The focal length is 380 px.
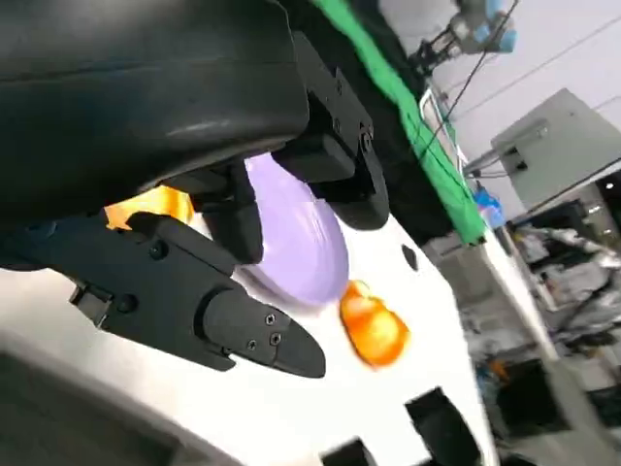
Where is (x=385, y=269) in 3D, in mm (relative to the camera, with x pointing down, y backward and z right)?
(56, -609, 111)

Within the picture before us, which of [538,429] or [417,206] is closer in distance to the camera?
[417,206]

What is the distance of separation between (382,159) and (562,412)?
2400 millimetres

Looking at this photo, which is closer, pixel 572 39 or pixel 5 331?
pixel 5 331

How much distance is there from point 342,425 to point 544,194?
1291mm

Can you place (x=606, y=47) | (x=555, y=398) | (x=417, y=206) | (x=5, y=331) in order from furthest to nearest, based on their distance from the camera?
(x=555, y=398) > (x=606, y=47) > (x=417, y=206) > (x=5, y=331)

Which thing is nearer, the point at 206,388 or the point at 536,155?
the point at 206,388

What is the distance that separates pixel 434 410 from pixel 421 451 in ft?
0.859

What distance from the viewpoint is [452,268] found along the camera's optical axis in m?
1.821

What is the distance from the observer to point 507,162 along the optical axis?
1548 millimetres

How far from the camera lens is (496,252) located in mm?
1271

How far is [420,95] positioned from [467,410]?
94.7 cm

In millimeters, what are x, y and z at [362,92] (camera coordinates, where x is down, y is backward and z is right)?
(-323, -866, 106)

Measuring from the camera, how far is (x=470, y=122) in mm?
2200

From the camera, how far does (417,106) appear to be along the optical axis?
1116mm

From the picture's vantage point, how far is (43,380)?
0.183m

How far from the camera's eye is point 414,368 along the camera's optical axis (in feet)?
1.692

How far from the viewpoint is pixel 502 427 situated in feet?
8.339

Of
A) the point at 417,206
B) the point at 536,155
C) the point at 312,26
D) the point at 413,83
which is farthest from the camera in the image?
the point at 536,155

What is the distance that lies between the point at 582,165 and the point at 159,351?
4.846 ft

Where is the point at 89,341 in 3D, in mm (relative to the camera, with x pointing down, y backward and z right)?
(59, -209, -125)

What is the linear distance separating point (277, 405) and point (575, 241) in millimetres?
2409

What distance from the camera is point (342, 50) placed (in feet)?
2.701
